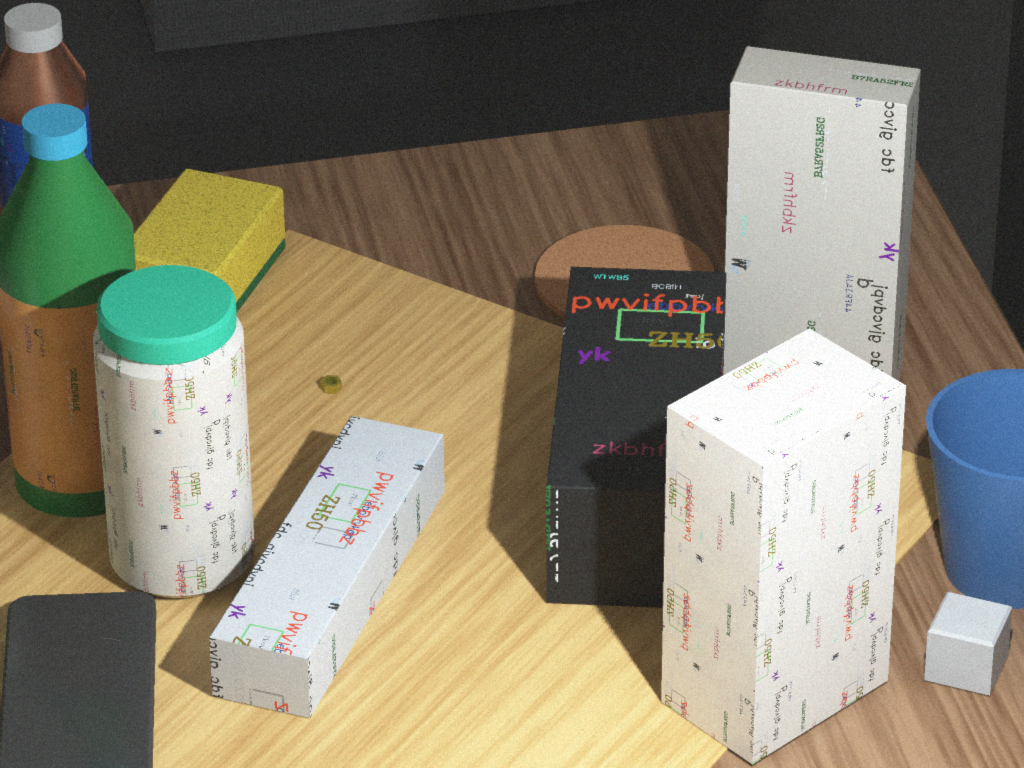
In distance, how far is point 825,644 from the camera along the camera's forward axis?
1905 millimetres

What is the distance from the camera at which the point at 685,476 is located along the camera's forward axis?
6.090 feet

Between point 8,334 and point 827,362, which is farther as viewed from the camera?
point 8,334

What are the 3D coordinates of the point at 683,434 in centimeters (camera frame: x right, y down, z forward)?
(7.6, 2.2, 184.5)

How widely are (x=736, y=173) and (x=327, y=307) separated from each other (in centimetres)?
25.6

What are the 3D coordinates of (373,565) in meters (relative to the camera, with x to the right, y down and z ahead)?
(-0.066, 0.086, 1.986)

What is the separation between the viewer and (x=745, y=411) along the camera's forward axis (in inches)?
72.46

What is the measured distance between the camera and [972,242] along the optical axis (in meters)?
3.419

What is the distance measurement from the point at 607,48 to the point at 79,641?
5.826 ft

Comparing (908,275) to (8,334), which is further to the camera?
(908,275)

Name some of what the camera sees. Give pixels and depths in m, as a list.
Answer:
- cube (968, 643): 1.936 m
- box (819, 204): 2.077 m

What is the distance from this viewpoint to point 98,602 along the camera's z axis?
1.995 metres

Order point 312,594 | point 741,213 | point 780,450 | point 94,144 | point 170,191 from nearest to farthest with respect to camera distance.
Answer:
point 780,450 < point 312,594 < point 741,213 < point 170,191 < point 94,144

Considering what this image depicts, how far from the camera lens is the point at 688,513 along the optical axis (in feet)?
6.122

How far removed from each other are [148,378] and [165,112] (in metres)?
1.682

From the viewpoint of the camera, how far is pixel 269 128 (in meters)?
3.568

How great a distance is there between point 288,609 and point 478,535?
14.1 cm

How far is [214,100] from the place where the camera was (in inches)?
141.93
